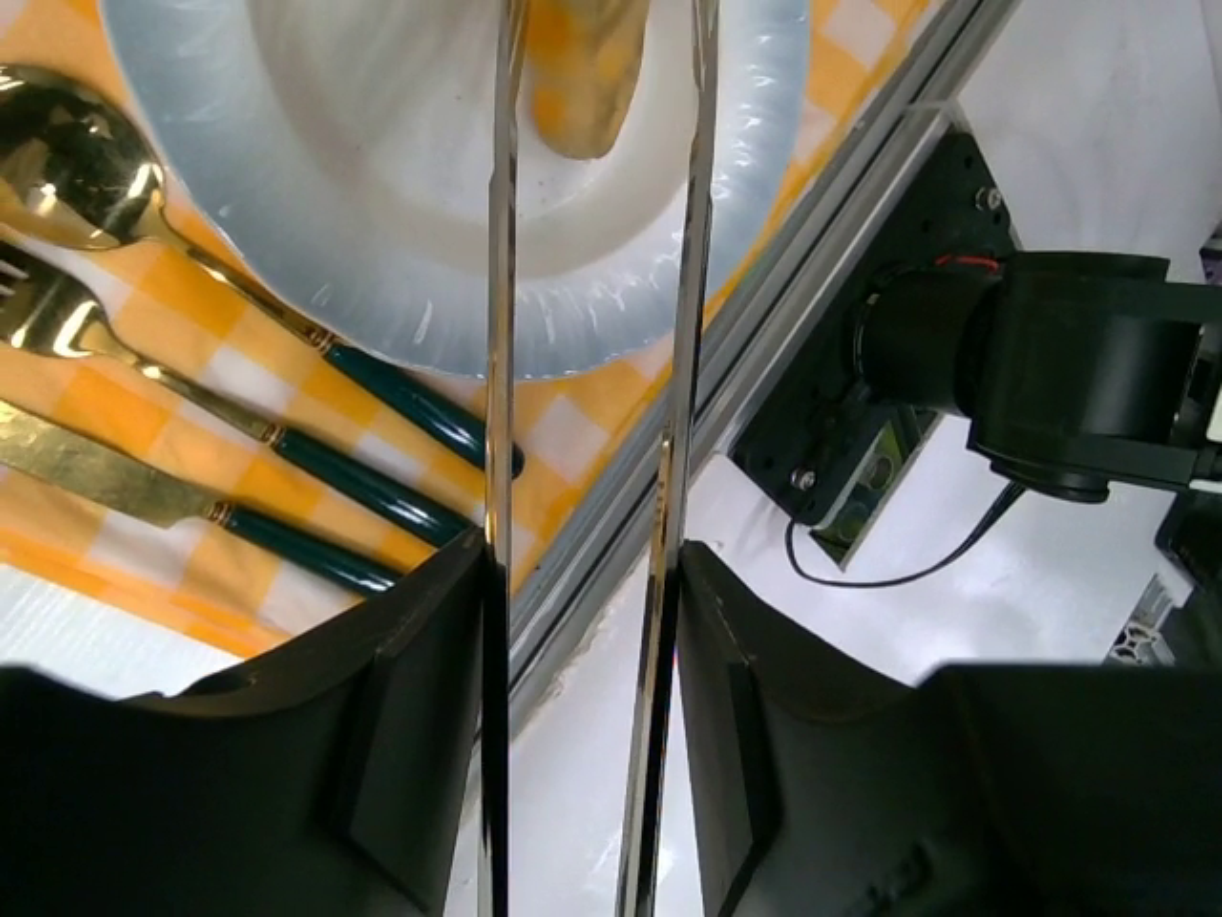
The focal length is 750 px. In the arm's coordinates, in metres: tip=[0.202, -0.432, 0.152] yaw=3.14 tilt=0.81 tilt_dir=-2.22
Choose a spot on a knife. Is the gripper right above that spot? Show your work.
Knife: pixel (44, 449)
Where the gripper would land: (391, 426)
Error right in the image ≈ -0.097 m
Error up in the image ≈ 0.005 m (measured parallel to the ground, though from here the point appears below the landing spot)
Image right, in the arm's axes = (cos(yaw), sin(yaw)) = (cos(3.14), sin(3.14)) = (-1.000, 0.002)
Image up, in the arm's axes = (-sin(yaw), cos(yaw)) = (-0.002, -1.000)
Move = error right × image right + error up × image up = -0.097 × (-1.000, 0.002) + 0.005 × (-0.002, -1.000) = (0.097, -0.005) m
Goal = tip + move = (0.202, -0.432) + (0.097, -0.005) = (0.299, -0.437) m
Length of the move = √(0.097² + (-0.005)²) = 0.097 m
Lined up (within 0.02 m)? 0.097 ≥ 0.02, so no
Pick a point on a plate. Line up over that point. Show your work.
Plate: pixel (325, 125)
Where the gripper would land: (391, 426)
Error right in the image ≈ -0.018 m
Error up in the image ≈ 0.092 m
Image right, in the arm's axes = (cos(yaw), sin(yaw)) = (cos(3.14), sin(3.14)) = (-1.000, 0.002)
Image up, in the arm's axes = (-sin(yaw), cos(yaw)) = (-0.002, -1.000)
Move = error right × image right + error up × image up = -0.018 × (-1.000, 0.002) + 0.092 × (-0.002, -1.000) = (0.018, -0.092) m
Goal = tip + move = (0.202, -0.432) + (0.018, -0.092) = (0.220, -0.524) m
Length of the move = √(0.018² + (-0.092)²) = 0.094 m
Lined up to begin with (within 0.02 m)? 0.094 ≥ 0.02, so no
